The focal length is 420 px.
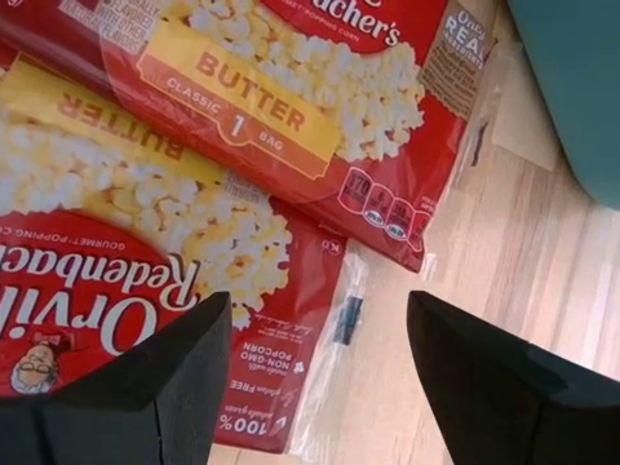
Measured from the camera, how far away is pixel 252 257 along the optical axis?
0.134 metres

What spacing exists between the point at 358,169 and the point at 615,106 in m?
0.110

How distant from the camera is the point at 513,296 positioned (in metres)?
0.200

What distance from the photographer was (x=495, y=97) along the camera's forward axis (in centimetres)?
18.9

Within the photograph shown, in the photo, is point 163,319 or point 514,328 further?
point 514,328

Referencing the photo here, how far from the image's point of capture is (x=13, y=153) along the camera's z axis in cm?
10.4

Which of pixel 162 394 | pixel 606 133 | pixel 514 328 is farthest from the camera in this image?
pixel 514 328

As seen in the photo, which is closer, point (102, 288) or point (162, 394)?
point (162, 394)

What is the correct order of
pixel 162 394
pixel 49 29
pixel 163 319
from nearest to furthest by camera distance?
1. pixel 162 394
2. pixel 49 29
3. pixel 163 319

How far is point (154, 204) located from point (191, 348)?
0.061 m

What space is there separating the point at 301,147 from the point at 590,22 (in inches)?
4.67

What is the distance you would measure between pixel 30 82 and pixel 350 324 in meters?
0.127

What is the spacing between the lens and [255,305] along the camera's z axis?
0.440ft

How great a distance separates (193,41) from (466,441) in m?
0.119

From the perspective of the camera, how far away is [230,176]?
0.132 metres

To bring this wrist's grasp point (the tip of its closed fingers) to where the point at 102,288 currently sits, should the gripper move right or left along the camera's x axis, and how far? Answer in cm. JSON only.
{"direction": "left", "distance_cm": 6.2}

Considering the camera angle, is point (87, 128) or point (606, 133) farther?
point (606, 133)

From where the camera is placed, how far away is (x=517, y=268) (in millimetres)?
200

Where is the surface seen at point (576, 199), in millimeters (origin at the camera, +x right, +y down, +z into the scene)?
(132, -16, 215)

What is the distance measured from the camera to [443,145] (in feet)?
0.524

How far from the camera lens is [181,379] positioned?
0.219ft

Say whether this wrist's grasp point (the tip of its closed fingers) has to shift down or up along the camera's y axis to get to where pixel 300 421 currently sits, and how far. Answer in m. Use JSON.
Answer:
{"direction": "down", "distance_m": 0.052}

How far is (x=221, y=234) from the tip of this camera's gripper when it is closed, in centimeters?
4.2

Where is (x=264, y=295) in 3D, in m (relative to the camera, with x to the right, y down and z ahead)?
(-0.015, 0.020, 0.135)

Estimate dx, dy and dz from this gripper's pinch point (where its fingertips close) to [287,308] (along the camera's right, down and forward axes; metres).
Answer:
(-0.012, 0.006, 0.029)

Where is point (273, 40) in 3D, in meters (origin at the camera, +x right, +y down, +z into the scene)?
(-0.012, -0.059, 0.129)

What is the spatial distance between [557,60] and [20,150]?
7.80 inches
